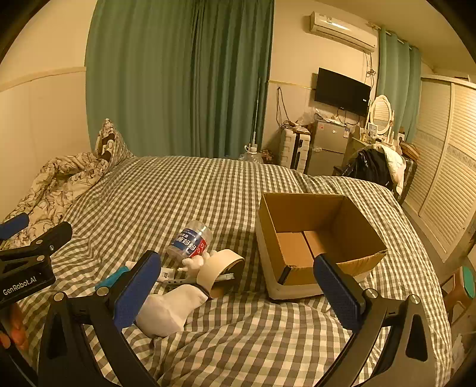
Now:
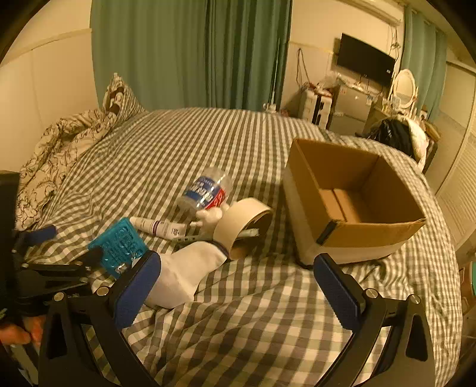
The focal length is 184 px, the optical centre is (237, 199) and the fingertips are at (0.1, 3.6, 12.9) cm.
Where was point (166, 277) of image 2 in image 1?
[161, 312]
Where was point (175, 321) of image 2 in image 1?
[169, 344]
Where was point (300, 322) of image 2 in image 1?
[262, 341]
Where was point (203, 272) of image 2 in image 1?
[190, 309]
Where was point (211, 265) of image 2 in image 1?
[196, 303]
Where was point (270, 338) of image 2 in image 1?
[238, 352]
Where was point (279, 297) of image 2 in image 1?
[249, 326]
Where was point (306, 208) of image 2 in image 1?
[270, 256]
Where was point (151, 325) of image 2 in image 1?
[151, 348]
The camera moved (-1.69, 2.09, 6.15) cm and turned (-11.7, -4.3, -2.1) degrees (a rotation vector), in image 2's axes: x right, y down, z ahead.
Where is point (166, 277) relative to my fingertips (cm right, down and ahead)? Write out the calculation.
In image 1: (161, 312)
Lens distortion: too large to triangulate
Depth by eye ≈ 18.6 cm
Right of the camera ≈ -8.2 cm
Down from the camera ≈ 8.8 cm
Offset = (right, down, depth) − fingertips = (-8.2, 8.8, 18.6) − (0.1, 3.6, 12.9) = (-8.3, 5.2, 5.7) cm
Would the fingertips close on that exact spot? no
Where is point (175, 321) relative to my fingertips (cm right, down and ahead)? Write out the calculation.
In image 1: (169, 344)
Lens distortion: too large to triangulate
Depth by eye ≈ 16.6 cm
Right of the camera ≈ -7.1 cm
Down from the camera ≈ 13.7 cm
Offset = (right, down, depth) − fingertips = (-7.1, 13.7, 16.6) − (0.1, 3.6, 12.9) = (-7.2, 10.1, 3.7) cm
Would the fingertips close on that exact spot? no
